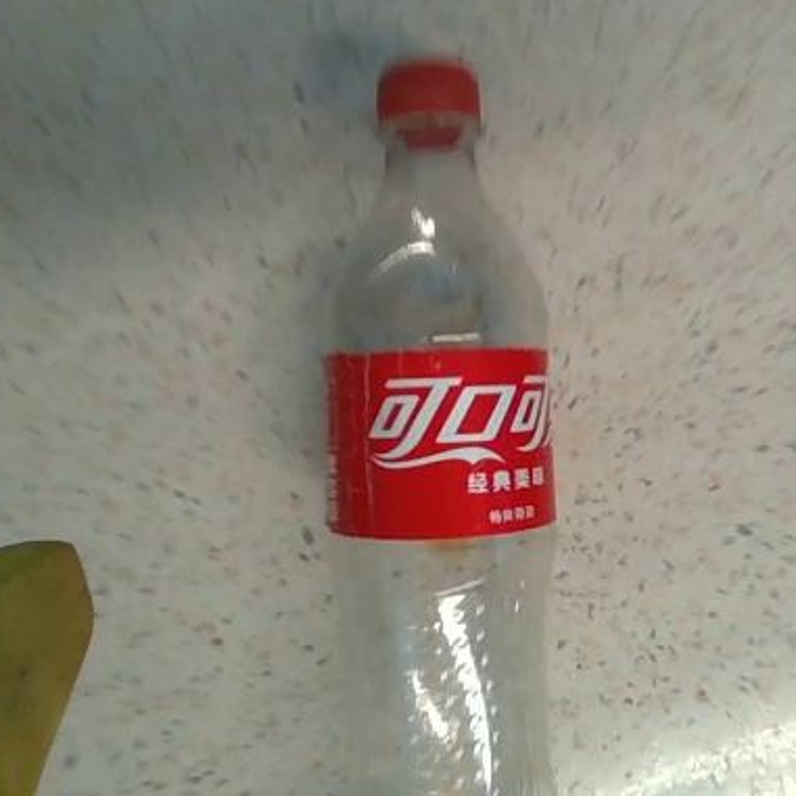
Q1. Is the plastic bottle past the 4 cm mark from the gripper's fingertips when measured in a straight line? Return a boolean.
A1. True

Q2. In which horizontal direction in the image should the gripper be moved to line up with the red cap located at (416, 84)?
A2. left

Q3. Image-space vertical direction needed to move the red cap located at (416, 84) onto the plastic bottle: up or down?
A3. down

